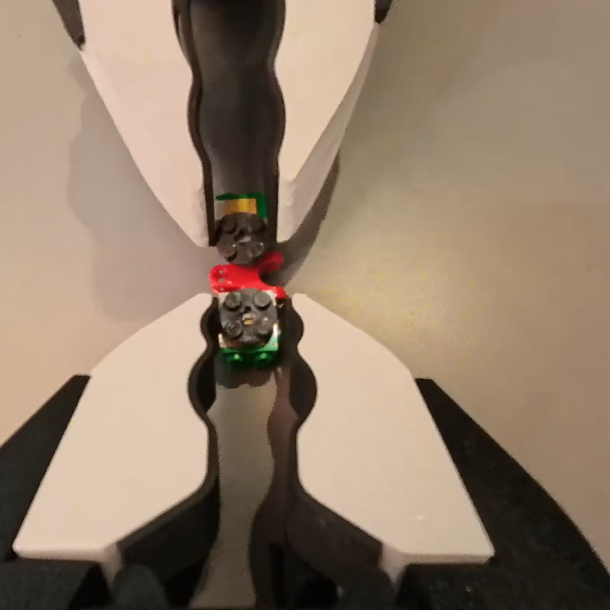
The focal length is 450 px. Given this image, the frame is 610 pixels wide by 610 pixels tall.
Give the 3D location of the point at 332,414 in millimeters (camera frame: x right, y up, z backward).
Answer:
(5, -21, -86)

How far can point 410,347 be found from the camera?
14.5 cm

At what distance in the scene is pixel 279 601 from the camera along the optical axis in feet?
0.391

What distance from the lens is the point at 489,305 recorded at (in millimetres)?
150

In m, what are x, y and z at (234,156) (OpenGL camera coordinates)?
(-0.027, 0.053, -0.167)

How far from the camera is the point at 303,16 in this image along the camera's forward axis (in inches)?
4.23

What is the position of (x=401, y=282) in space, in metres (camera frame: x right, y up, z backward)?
(0.030, 0.006, -0.152)

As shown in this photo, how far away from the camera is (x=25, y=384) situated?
0.450ft

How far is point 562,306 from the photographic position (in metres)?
0.150

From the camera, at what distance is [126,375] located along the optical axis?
0.296 ft

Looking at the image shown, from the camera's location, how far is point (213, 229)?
128 millimetres

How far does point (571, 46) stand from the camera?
0.184 m
